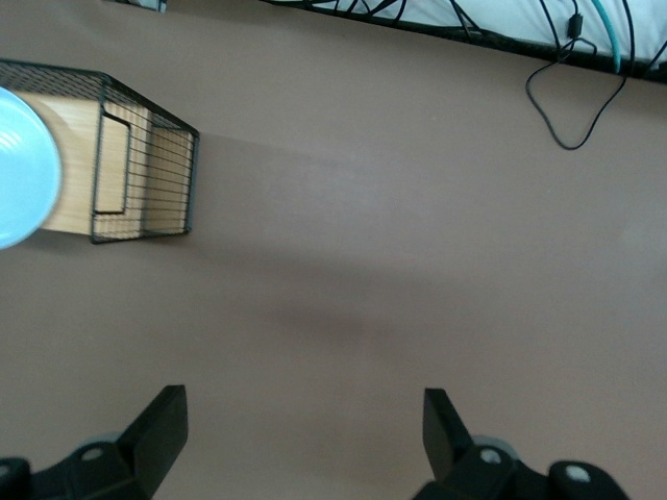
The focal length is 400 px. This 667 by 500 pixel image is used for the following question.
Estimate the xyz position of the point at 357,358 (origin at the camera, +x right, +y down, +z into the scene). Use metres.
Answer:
(0.035, 0.170, 0.640)

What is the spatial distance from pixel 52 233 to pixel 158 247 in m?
0.17

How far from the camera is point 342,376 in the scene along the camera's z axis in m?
0.64

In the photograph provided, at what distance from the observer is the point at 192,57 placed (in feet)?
1.98

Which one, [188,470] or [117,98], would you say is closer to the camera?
[117,98]

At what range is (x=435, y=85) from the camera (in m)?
0.60

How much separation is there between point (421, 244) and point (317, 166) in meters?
0.20

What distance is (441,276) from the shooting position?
2.063 feet

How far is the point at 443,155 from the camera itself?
613mm

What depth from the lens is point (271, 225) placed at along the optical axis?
0.62 m

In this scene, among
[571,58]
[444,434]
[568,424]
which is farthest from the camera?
[568,424]

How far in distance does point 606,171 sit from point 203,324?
668mm

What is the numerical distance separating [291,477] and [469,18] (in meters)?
0.76

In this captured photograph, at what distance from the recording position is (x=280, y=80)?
60.6 cm

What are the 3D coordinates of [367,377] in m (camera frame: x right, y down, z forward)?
(0.050, 0.201, 0.643)

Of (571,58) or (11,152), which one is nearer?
(11,152)

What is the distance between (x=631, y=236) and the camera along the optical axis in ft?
2.04

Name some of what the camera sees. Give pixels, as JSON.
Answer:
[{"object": "basket", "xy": [147, 177]}]
